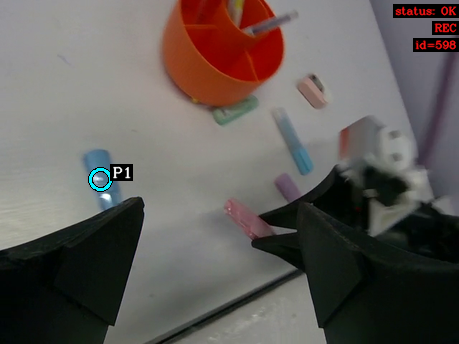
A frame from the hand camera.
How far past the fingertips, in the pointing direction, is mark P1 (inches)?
4.1 inches
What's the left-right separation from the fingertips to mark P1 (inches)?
left 5.3 inches
